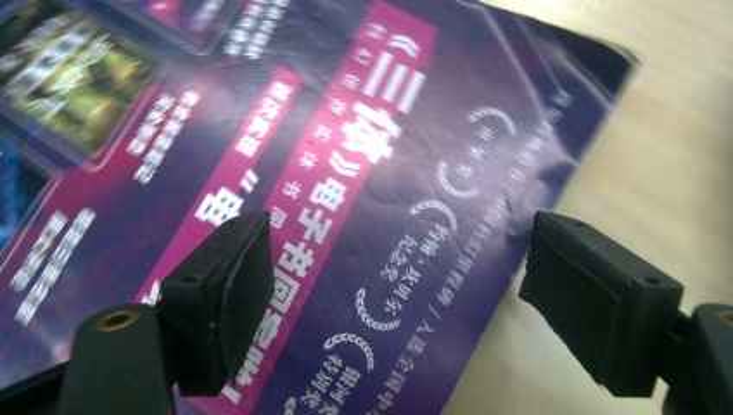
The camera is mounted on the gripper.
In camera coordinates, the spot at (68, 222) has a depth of 11.1 cm.
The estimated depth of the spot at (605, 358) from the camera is 6.7 cm.
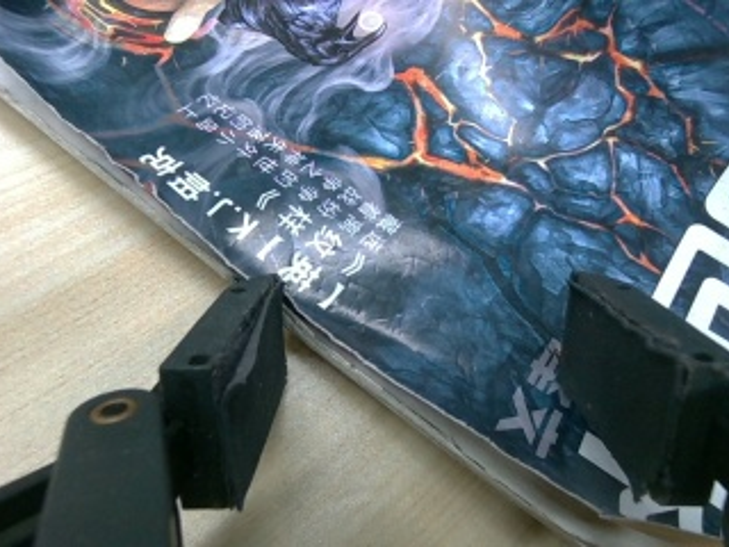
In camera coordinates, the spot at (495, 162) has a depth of 11.8 cm.
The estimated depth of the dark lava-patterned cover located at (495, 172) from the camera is 11.6 cm.
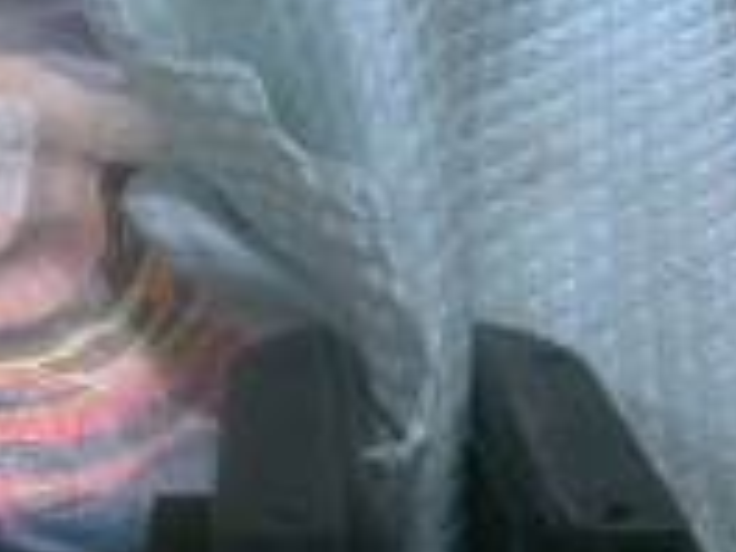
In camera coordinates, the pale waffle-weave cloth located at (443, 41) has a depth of 9.9 cm.
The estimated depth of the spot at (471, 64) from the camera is 10.1 cm.
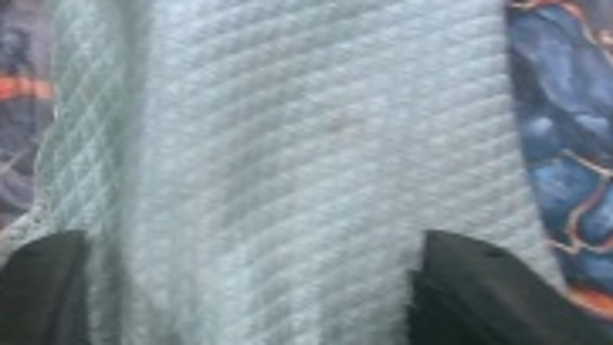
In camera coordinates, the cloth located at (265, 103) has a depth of 9.8 cm.
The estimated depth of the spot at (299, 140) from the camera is 9.8 cm.
